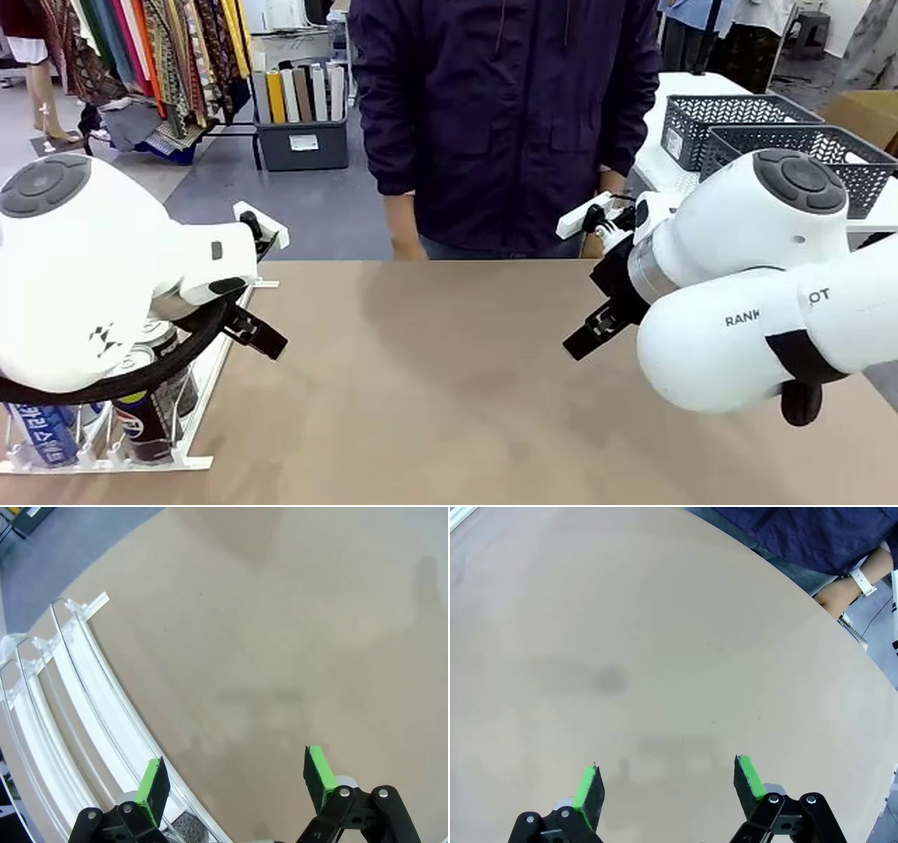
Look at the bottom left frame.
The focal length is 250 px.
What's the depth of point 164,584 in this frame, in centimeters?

Looks like 27.9 cm.

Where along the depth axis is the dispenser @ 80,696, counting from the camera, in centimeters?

That's 27.2 cm.

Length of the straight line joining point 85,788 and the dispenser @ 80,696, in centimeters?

It's about 11.3 cm.

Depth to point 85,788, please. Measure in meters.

About 0.255 m from the camera.

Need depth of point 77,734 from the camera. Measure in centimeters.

The depth is 26.7 cm.

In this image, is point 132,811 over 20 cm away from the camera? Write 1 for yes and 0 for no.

0

